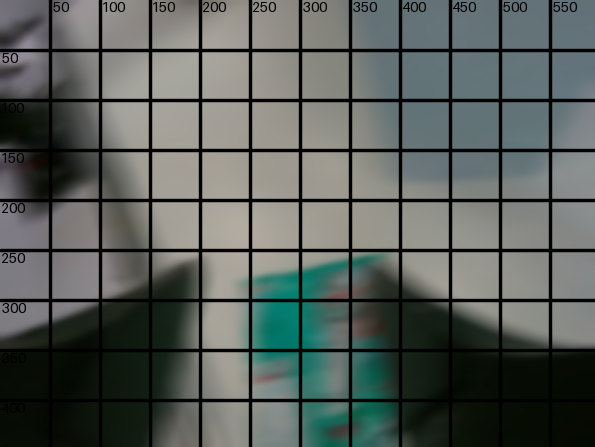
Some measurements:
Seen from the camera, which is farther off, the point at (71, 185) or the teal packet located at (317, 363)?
The point at (71, 185)

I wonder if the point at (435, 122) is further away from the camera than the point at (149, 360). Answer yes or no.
Yes

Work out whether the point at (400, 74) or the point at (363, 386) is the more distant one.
The point at (363, 386)

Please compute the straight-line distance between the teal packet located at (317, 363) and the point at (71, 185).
43.1 centimetres

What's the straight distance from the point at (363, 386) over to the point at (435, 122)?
19.6 centimetres

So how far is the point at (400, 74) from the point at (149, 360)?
18.8 centimetres

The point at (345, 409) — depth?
24.4 centimetres

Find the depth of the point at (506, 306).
26.8 centimetres

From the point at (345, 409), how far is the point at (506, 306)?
14.0 centimetres

